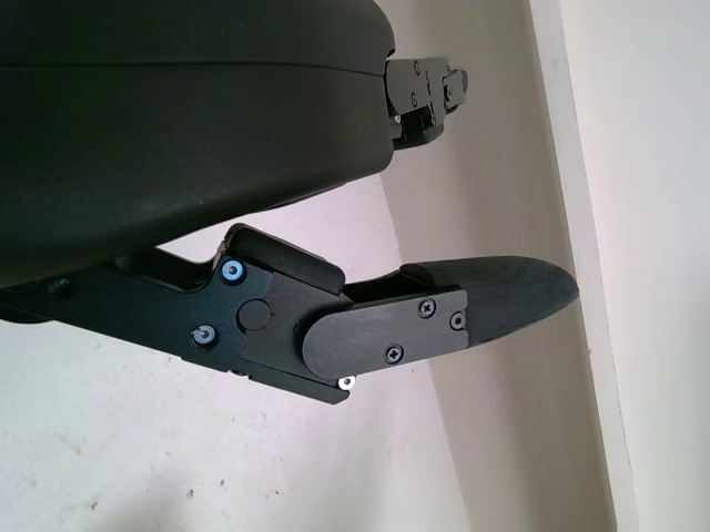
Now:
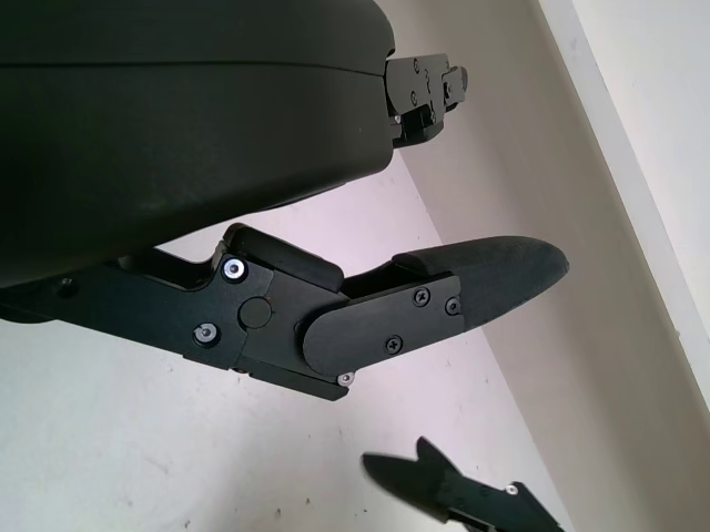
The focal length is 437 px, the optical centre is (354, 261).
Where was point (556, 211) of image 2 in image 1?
[506, 220]
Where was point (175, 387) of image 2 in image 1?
[99, 363]
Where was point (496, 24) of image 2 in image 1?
[486, 24]
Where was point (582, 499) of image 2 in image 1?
[478, 482]
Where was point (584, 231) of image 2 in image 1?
[528, 244]
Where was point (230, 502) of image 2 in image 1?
[142, 483]
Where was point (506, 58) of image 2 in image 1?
[489, 61]
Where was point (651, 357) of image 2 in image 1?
[563, 368]
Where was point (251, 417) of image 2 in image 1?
[176, 397]
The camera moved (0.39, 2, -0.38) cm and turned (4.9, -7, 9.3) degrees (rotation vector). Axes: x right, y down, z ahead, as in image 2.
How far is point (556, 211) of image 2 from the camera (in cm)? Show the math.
In image 1: (506, 220)
Lens distortion: small
Without the rotation = (506, 220) rotated by (-4.9, 7, -9.3) degrees = (561, 227)
Shift in y = 227 - 211 = 16 px
Pixels from centre = 227 - 261 = -34 px
Depth = (focal length * move down - pixels from centre * move ahead) / shift = (437 * 2 - (-34) * (-0.38)) / 16 = (874 - 12.92) / 16 = 861.08 / 16 = 53.8 cm
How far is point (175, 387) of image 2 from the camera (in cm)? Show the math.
In image 1: (99, 363)
Lens distortion: small
Without the rotation = (99, 363) rotated by (-4.9, 7, -9.3) degrees = (182, 431)
Shift in y = 431 - 387 = 44 px
Pixels from centre = 431 - 261 = 170 px
Depth = (focal length * move down - pixels from centre * move ahead) / shift = (437 * 2 - 170 * (-0.38)) / 44 = (874 - (-64.6)) / 44 = 938.6 / 44 = 21.3 cm
